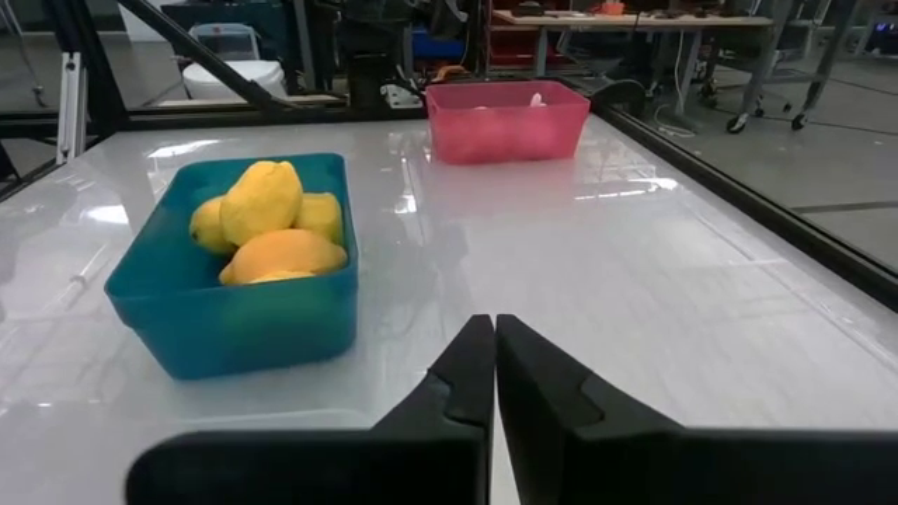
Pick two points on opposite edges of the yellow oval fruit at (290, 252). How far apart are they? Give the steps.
Actual size ≈ 6.6 cm
Edges: (232, 260), (338, 246)
Apparent size = sqrt((338 - 232)^2 + (260 - 246)^2) = 107 px
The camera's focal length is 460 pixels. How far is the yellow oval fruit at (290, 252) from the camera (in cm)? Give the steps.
Distance from the camera = focal length * actual size / apparent size = 460 * 6.6 / 107 = 28.4 cm
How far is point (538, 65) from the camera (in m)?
3.451
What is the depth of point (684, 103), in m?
3.763
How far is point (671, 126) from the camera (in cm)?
333.0
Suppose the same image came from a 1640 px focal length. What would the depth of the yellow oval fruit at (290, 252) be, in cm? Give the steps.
Distance from the camera = focal length * actual size / apparent size = 1640 * 6.6 / 107 = 101.2 cm
